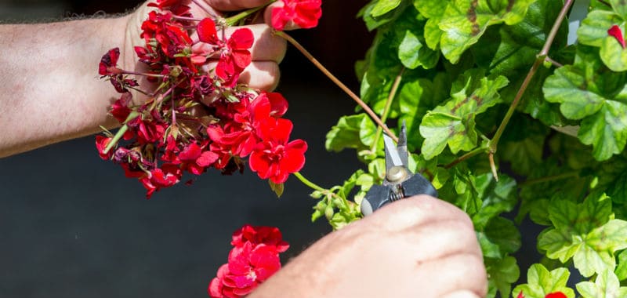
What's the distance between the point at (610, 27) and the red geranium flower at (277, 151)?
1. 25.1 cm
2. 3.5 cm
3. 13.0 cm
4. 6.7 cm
1
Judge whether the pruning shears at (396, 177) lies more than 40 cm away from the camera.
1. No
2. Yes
2
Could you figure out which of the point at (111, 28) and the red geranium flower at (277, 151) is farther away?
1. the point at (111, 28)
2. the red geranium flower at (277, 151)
1
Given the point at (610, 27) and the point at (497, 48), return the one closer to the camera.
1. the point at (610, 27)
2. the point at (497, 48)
1
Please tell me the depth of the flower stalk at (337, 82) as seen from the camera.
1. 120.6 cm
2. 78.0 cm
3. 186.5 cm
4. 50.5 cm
2
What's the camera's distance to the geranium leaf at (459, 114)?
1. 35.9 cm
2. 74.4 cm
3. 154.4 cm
2
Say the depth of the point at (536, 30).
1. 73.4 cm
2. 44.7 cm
1
